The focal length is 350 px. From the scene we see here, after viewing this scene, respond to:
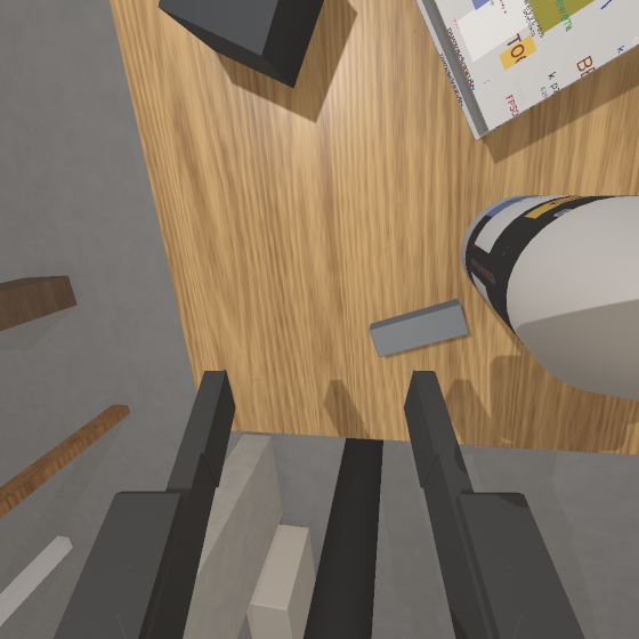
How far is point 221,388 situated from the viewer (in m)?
0.121

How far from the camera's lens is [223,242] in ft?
0.720

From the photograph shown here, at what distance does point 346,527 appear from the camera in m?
0.584

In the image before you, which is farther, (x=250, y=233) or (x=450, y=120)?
(x=250, y=233)

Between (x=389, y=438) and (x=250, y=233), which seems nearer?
(x=250, y=233)

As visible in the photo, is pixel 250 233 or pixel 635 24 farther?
pixel 250 233

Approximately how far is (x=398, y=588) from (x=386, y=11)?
1994 mm

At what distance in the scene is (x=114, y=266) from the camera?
1.344 metres

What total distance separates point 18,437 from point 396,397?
229.1 cm

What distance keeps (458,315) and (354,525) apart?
525 mm

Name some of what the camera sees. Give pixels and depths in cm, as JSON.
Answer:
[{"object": "block", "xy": [419, 328], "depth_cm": 19.8}, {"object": "bottle", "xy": [565, 283], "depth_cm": 8.5}]

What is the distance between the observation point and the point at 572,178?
17.1 centimetres

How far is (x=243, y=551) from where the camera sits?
46.63 inches

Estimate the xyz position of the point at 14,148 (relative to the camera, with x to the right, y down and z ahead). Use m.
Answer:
(-1.098, -0.613, 1.269)

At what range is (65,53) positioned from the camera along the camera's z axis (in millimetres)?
1122

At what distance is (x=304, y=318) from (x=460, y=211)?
109 millimetres

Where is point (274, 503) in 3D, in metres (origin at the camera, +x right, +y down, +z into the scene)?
(-0.188, 0.770, 1.475)

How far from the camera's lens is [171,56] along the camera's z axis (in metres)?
0.190
